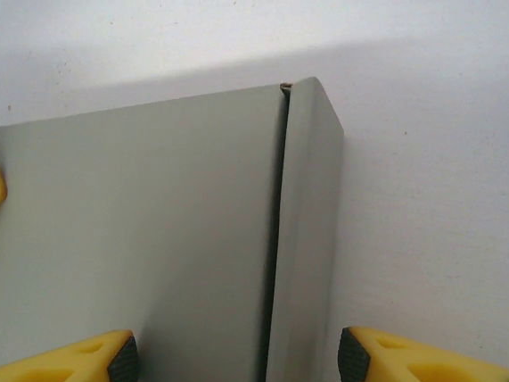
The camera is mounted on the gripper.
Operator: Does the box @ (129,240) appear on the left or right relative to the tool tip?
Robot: left
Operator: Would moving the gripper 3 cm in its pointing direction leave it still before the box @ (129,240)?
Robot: no
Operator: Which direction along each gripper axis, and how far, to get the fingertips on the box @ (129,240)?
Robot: 3.2 cm left; 2.3 cm up; 1.7 cm forward
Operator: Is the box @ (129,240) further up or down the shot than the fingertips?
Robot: up
